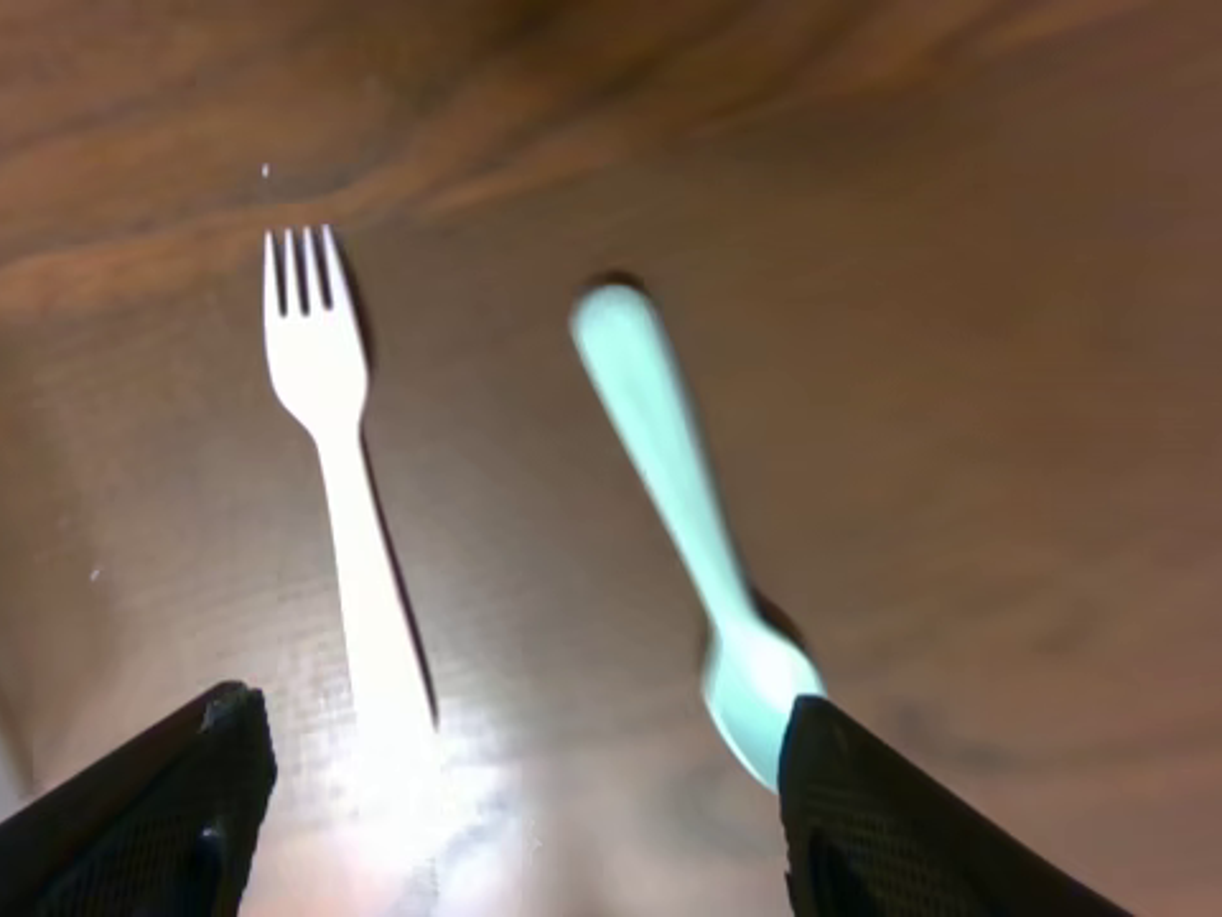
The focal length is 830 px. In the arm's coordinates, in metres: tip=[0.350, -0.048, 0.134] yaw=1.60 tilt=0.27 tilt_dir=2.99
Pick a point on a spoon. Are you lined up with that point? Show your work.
Spoon: pixel (757, 671)
Going straight down, the gripper lands at: (491, 495)
Gap right in the image ≈ 0.078 m
Gap up in the image ≈ -0.051 m
Image right, in the arm's axes = (cos(yaw), sin(yaw)) = (cos(1.60), sin(1.60)) = (-0.029, 1.000)
Image up, in the arm's axes = (-sin(yaw), cos(yaw)) = (-1.000, -0.029)
Move = gap right × image right + gap up × image up = 0.078 × (-0.029, 1.000) + (-0.051) × (-1.000, -0.029) = (0.049, 0.079) m
Target = tip + move = (0.350, -0.048) + (0.049, 0.079) = (0.399, 0.031) m
Length of the move = √(0.049² + 0.079²) = 0.093 m
Lined up (within 0.02 m)? 0.093 ≥ 0.02, so no
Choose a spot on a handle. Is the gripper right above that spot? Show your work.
Handle: pixel (619, 340)
Going straight down, the gripper lands at: (491, 495)
Gap right in the image ≈ 0.034 m
Gap up in the image ≈ 0.045 m
Image right, in the arm's axes = (cos(yaw), sin(yaw)) = (cos(1.60), sin(1.60)) = (-0.029, 1.000)
Image up, in the arm's axes = (-sin(yaw), cos(yaw)) = (-1.000, -0.029)
Move = gap right × image right + gap up × image up = 0.034 × (-0.029, 1.000) + 0.045 × (-1.000, -0.029) = (-0.046, 0.033) m
Target = tip + move = (0.350, -0.048) + (-0.046, 0.033) = (0.304, -0.015) m
Length of the move = √((-0.046)² + 0.033²) = 0.057 m
Lined up (within 0.02 m)? 0.057 ≥ 0.02, so no
